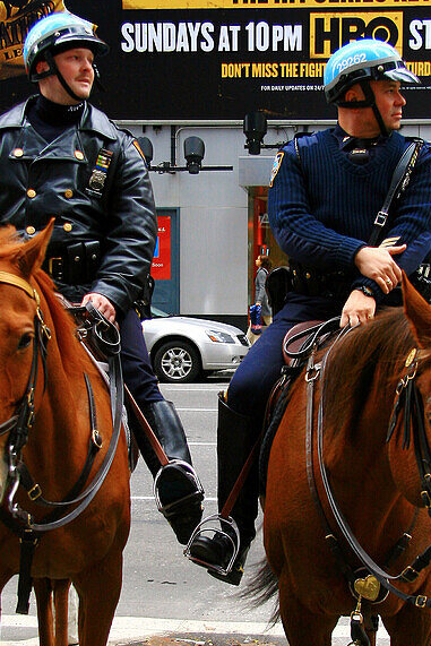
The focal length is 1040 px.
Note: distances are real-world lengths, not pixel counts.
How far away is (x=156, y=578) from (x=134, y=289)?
3.48 m

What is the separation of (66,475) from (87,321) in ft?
2.42

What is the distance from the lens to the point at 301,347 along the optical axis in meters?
3.97

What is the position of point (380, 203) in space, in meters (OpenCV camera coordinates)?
(0.67, -0.48, 4.25)

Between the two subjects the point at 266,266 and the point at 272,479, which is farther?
the point at 266,266

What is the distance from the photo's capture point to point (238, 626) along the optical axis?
6.10m

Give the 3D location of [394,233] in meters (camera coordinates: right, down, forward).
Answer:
(0.70, -0.35, 4.11)

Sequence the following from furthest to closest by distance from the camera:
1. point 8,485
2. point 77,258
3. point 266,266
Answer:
point 266,266
point 77,258
point 8,485

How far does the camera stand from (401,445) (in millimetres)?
2921

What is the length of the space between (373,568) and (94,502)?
3.39 feet

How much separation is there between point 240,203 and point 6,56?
649 cm

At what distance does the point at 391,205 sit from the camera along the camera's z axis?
13.6 feet

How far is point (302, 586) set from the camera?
11.4ft

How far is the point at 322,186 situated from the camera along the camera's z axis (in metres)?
4.28

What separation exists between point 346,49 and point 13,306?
1.91 m

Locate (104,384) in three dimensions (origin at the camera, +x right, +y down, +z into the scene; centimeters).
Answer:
(-43, 24, 404)

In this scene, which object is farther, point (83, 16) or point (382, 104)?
point (83, 16)

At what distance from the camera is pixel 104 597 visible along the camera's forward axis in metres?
3.73

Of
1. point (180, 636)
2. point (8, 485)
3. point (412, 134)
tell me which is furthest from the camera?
point (412, 134)

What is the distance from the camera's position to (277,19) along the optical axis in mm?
24210

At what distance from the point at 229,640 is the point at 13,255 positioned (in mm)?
3409

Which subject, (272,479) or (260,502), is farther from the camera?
(260,502)

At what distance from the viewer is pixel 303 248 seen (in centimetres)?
408
